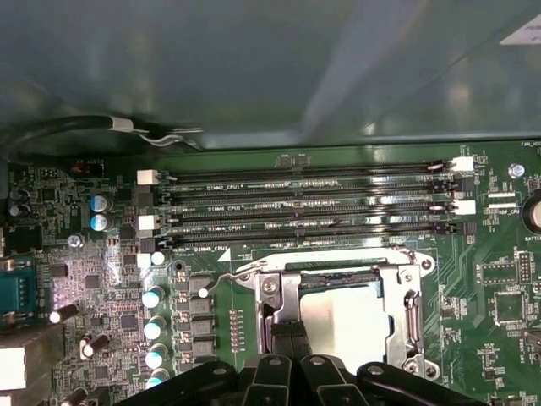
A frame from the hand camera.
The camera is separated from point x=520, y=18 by 6.2 centimetres.
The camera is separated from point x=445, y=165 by 16.2 centimetres.
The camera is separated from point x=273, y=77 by 9.0 centimetres.
